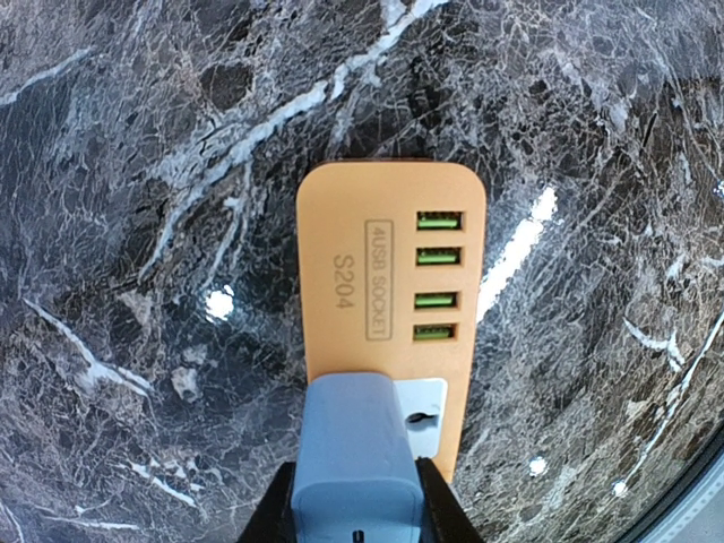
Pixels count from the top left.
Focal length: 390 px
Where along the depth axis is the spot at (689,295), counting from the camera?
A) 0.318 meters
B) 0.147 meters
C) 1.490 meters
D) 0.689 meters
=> B
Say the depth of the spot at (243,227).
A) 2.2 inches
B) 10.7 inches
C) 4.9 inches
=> C
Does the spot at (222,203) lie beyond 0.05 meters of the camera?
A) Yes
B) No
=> A
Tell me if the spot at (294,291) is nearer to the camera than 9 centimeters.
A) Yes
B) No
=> B
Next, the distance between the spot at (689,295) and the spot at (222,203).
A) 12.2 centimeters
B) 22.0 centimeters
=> B
